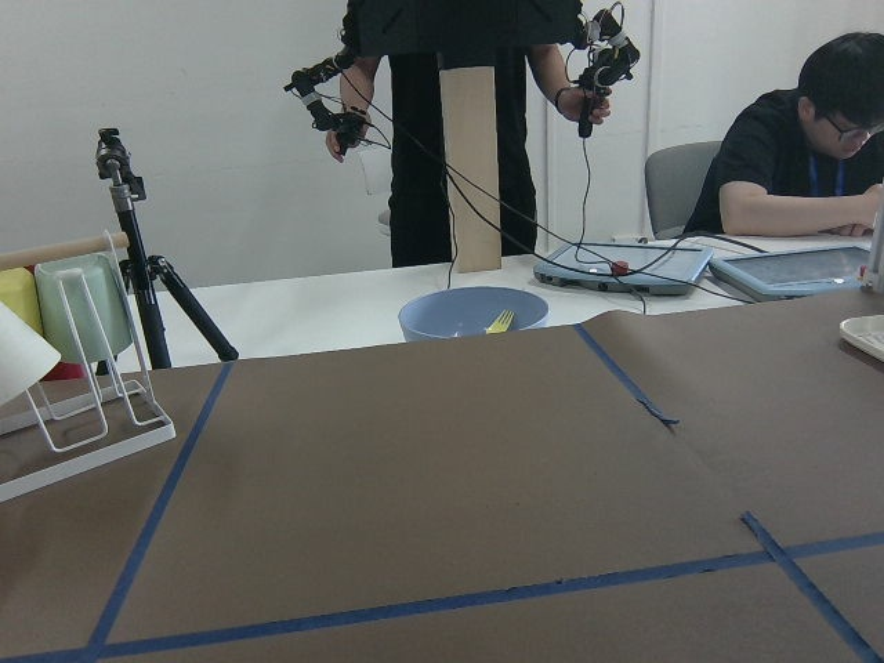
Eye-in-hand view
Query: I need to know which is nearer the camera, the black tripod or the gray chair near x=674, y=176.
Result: black tripod
